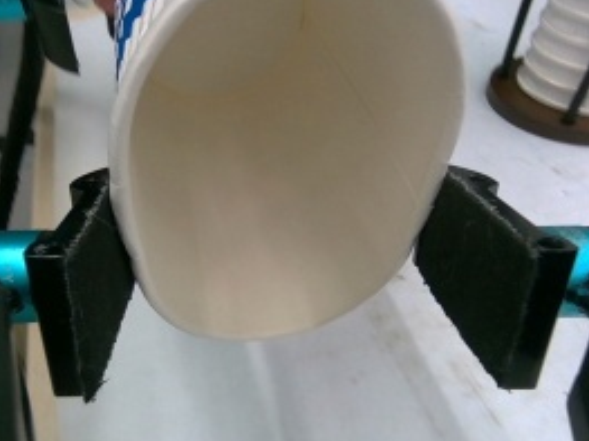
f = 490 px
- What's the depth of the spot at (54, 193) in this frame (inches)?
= 11.1
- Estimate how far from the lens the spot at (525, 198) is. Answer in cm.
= 29.1
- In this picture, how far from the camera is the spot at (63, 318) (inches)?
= 2.8
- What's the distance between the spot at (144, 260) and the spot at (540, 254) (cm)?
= 6.6
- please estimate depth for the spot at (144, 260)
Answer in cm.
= 8.9
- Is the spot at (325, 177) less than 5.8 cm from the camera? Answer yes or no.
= No.
